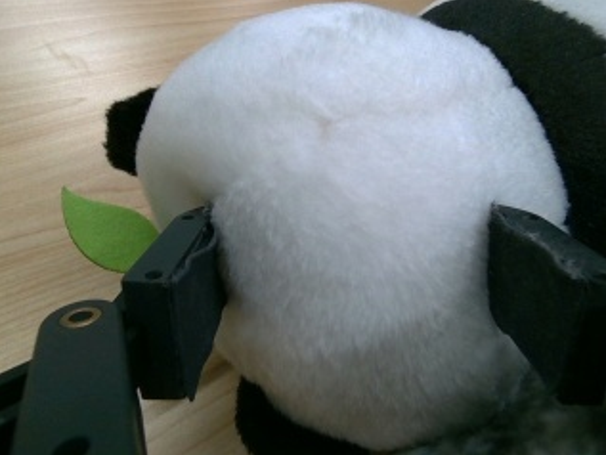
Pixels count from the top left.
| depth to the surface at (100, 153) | 19.8 centimeters |
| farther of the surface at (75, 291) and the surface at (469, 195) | the surface at (75, 291) |
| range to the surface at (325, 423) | 8.8 centimeters |
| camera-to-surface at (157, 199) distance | 11.4 centimeters |
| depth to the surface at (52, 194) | 18.0 centimeters |
